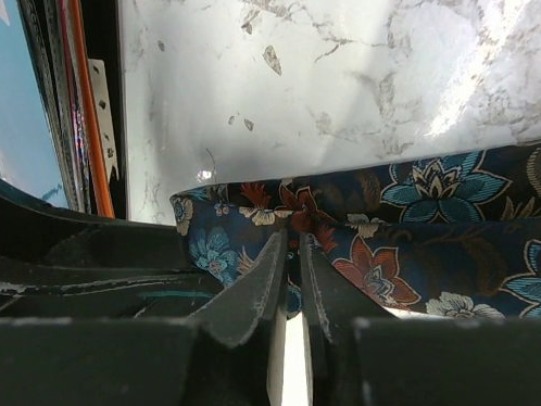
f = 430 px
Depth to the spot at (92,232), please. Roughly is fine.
22 cm
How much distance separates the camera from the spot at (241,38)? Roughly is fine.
16 cm
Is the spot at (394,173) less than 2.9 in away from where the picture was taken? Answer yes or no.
No
